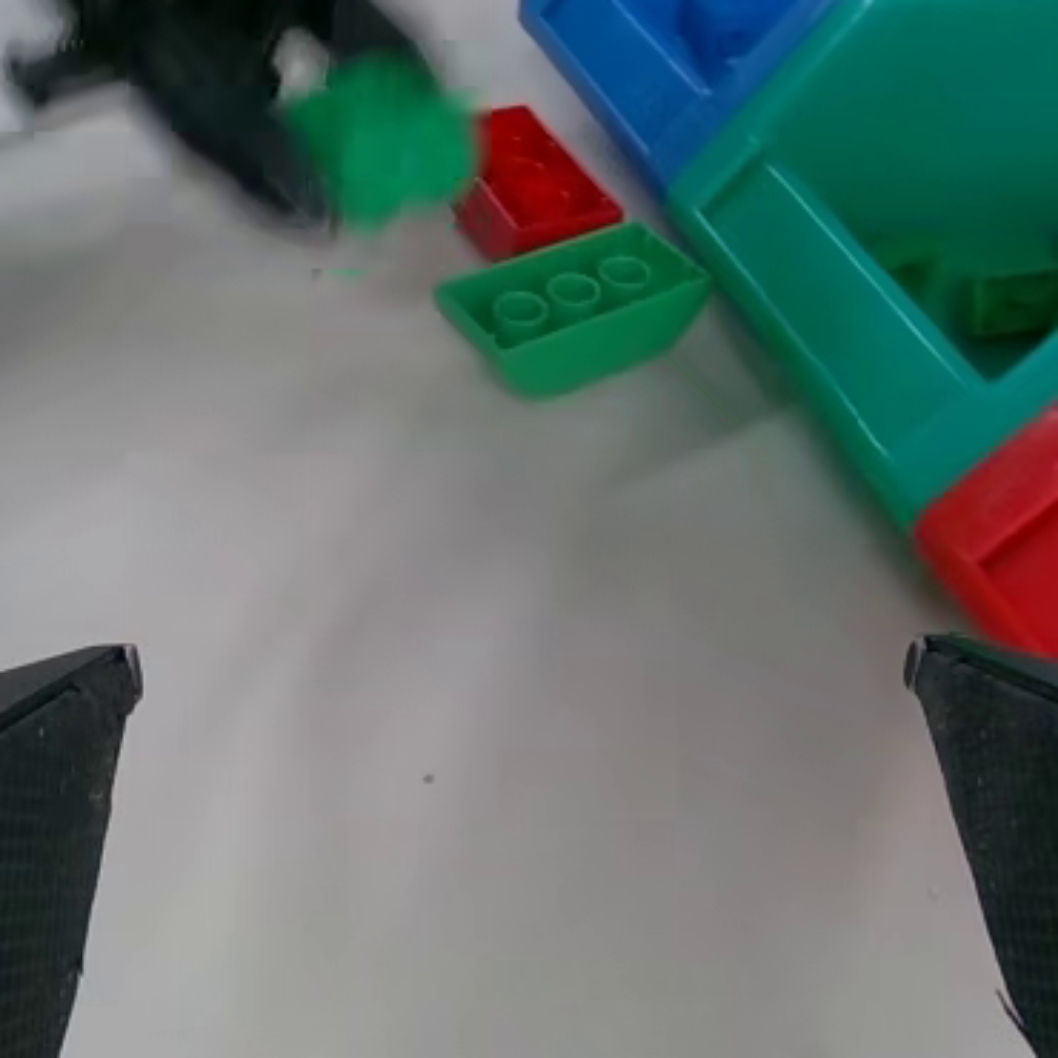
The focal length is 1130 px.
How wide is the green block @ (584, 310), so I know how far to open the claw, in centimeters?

3.5

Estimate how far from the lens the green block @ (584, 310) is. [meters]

0.265

